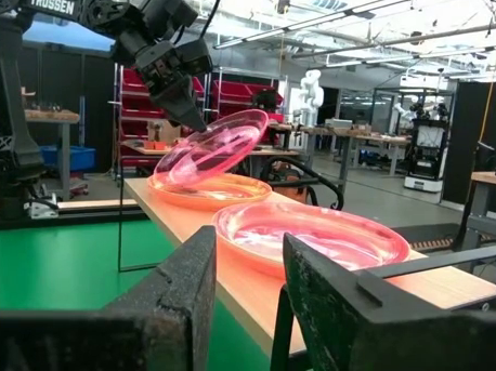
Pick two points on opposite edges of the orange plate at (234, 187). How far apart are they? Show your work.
Physical size ~ 15.2 cm
Opposite edges: (152, 193), (270, 191)
Apparent size = sqrt((270 - 152)**2 + (193 - 191)**2) = 118 px
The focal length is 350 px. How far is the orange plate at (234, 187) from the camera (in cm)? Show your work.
Distance = focal length * physical size / apparent size = 350 * 15.2 / 118 = 45.1 cm
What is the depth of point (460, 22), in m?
4.461
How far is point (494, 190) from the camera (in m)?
2.323
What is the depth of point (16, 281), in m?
0.482
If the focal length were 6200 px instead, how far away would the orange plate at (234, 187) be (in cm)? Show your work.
Distance = focal length * physical size / apparent size = 6200 * 15.2 / 118 = 798.6 cm
